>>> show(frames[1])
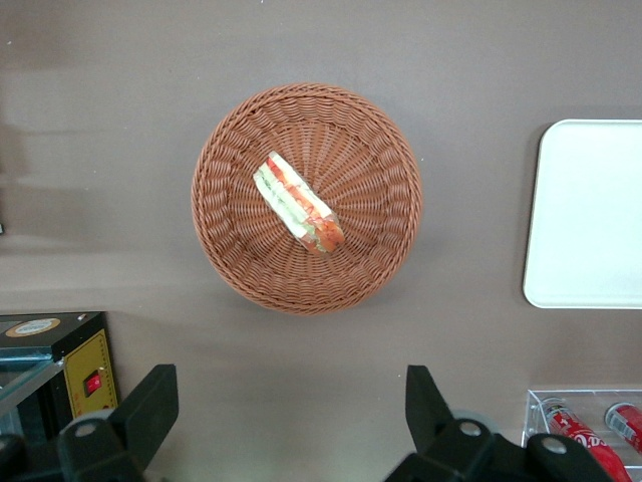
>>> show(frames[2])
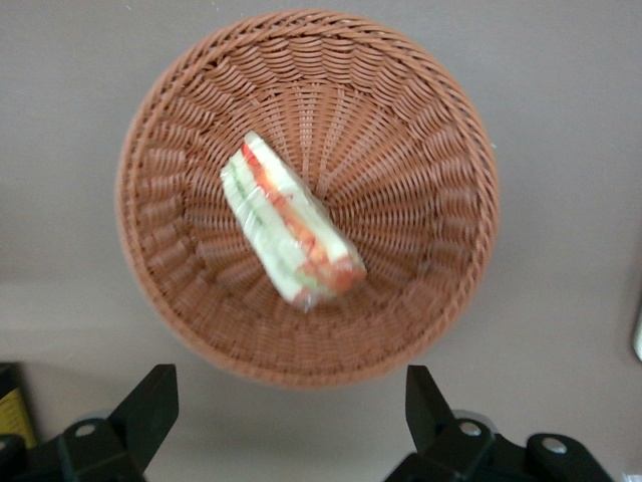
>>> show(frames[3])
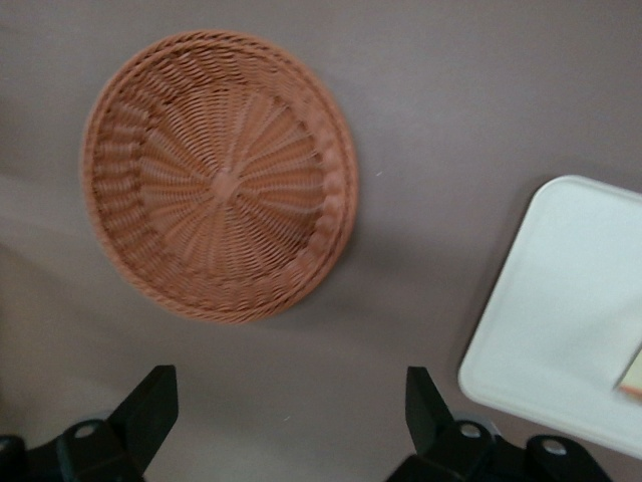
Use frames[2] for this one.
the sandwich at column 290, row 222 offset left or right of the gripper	Left by 0.3 inches.
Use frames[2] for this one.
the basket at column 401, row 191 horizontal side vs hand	Right.
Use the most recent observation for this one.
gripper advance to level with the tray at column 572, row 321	9.7 inches.
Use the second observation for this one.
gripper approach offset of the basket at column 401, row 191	7.2 inches.
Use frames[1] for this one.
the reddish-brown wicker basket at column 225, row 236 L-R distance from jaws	Left by 4.7 inches.
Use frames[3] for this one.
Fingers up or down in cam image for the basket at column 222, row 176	Up.
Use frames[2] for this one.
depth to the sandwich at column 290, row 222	9.8 inches.
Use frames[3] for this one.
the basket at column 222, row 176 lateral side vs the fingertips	Left.
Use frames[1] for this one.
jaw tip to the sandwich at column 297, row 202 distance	11.7 inches.
